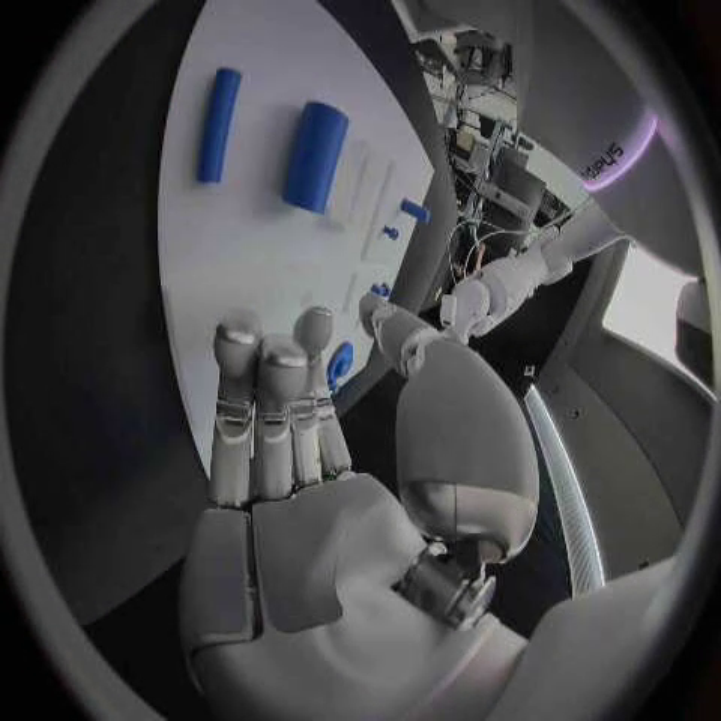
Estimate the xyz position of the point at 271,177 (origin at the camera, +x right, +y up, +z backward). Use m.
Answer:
(-0.058, 0.100, -0.110)

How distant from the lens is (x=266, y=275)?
14.8 cm

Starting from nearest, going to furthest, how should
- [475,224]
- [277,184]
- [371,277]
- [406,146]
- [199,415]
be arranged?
1. [277,184]
2. [199,415]
3. [406,146]
4. [371,277]
5. [475,224]

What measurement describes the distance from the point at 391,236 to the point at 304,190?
16.7cm

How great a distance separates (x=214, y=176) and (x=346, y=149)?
0.12m

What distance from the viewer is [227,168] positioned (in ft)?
0.28

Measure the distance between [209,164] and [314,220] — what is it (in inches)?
4.03

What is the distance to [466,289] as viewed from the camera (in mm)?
340

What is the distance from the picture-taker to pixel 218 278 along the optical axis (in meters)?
0.12

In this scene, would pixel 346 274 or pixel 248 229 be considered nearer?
pixel 248 229

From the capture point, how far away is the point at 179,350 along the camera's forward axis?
0.359ft

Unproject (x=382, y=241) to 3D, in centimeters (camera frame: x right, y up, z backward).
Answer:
(3.8, 13.5, -26.7)

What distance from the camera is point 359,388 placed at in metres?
0.60

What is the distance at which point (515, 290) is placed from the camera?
32.2 centimetres

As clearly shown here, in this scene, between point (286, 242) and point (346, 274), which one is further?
point (346, 274)

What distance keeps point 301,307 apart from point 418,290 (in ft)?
1.65

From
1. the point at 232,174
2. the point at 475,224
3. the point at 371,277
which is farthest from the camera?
the point at 475,224

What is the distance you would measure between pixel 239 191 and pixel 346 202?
10.9cm

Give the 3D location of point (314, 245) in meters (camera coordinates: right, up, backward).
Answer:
(-0.039, 0.086, -0.177)

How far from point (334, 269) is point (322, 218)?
0.06 meters

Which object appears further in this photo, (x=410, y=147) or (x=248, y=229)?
(x=410, y=147)

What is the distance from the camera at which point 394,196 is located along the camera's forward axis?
23.2cm

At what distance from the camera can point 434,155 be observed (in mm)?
270
